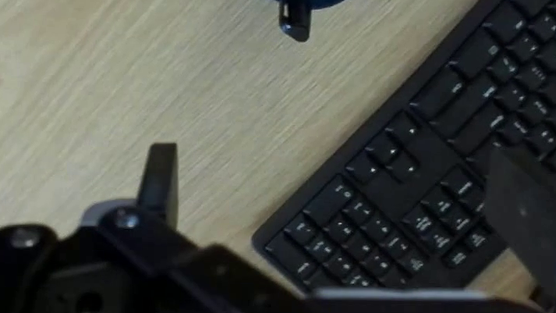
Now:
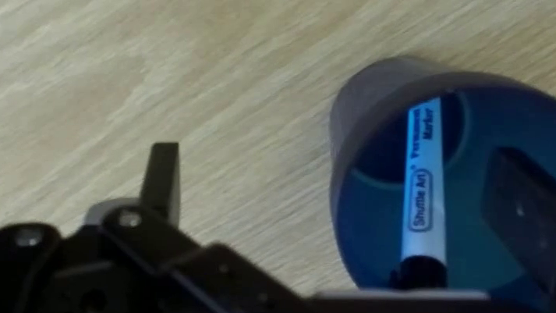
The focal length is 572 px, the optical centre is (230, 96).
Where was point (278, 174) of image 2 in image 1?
out of view
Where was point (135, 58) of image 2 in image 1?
out of view
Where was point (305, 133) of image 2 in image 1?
out of view
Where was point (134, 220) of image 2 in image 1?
on the gripper
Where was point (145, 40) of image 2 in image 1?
out of view
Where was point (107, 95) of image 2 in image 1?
out of view
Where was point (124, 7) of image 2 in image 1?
out of view
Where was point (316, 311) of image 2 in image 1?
on the gripper
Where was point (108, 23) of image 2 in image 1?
out of view
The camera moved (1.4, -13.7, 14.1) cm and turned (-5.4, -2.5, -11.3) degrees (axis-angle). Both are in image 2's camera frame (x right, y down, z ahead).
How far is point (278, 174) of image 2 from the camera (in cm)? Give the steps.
Match in image 1: out of view, so can't triangulate
Estimated depth ≈ 25.2 cm
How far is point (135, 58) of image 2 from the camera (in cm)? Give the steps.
Match in image 1: out of view, so can't triangulate
Estimated depth ≈ 24.0 cm
